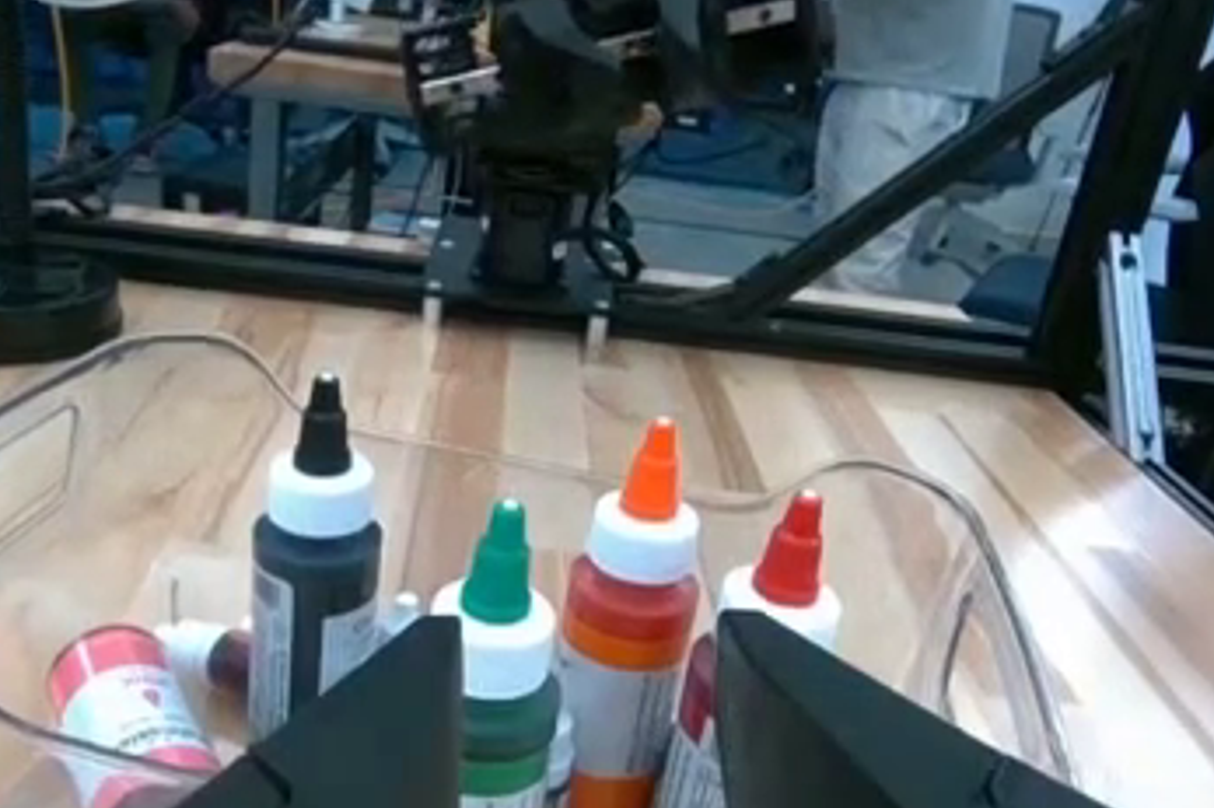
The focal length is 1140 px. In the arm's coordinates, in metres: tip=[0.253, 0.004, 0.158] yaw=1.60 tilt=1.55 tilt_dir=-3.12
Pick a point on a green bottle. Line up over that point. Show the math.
Green bottle: pixel (512, 694)
Spot straight below the gripper: below the image
Offset right in the image ~ 0.002 m
Offset up in the image ~ 0.118 m
Image right, in the arm's axes = (cos(yaw), sin(yaw)) = (cos(1.60), sin(1.60)) = (-0.029, 1.000)
Image up, in the arm's axes = (-sin(yaw), cos(yaw)) = (-1.000, -0.029)
Move = offset right * image right + offset up * image up = 0.002 * (-0.029, 1.000) + 0.118 * (-1.000, -0.029) = (-0.118, -0.001) m
Target = tip + move = (0.253, 0.004) + (-0.118, -0.001) = (0.135, 0.003) m
Length of the move = sqrt((-0.118)**2 + (-0.001)**2) = 0.118 m
Lined up before the move (within 0.02 m)? 0.118 >= 0.02, so no
